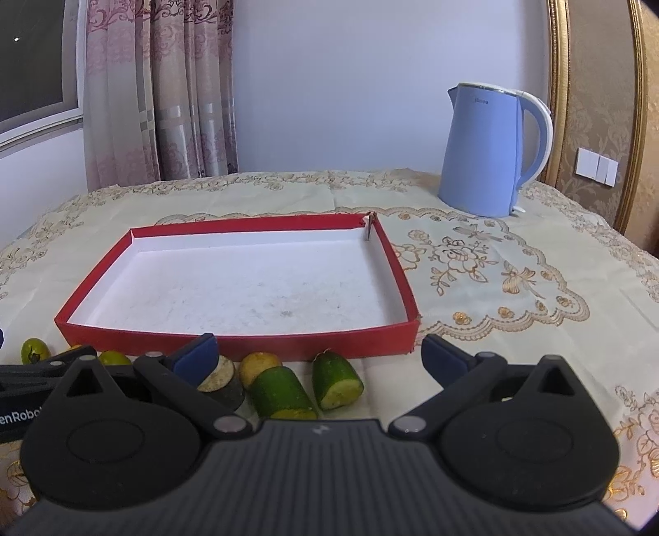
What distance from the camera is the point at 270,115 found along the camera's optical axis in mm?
1207

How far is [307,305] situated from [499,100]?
448mm

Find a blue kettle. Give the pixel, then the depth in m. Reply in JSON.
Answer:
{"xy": [482, 151], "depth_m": 0.444}

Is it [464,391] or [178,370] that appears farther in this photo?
[178,370]

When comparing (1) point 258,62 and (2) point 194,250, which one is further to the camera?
(1) point 258,62

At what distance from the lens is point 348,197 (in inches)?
20.63

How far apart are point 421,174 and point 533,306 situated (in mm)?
488

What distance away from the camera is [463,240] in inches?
15.65

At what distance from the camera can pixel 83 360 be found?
71 mm

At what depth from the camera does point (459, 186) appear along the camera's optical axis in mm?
491

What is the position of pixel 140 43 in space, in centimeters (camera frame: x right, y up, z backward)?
(-55.9, 68.7, -65.4)

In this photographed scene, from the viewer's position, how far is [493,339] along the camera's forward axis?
0.236 meters

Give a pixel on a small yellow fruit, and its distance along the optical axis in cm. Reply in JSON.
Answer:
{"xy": [260, 368], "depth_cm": 19.0}

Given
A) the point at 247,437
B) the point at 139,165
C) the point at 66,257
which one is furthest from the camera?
the point at 139,165

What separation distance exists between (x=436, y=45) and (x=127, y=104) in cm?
104.5

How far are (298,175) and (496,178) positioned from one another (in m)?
0.393

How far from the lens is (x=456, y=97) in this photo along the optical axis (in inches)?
17.98

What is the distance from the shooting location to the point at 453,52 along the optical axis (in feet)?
2.663

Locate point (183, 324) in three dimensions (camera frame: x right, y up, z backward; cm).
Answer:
(-12.2, -5.6, -25.3)
